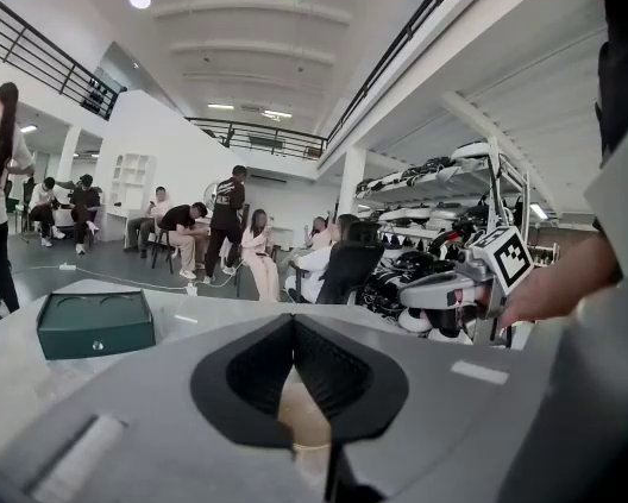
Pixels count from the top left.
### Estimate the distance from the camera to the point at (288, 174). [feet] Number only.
14.5

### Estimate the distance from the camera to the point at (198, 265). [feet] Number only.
8.8

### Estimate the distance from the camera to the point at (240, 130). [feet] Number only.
14.4

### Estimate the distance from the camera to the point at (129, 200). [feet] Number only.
8.3

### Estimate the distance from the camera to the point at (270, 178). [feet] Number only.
14.4

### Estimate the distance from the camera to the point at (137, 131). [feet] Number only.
7.4

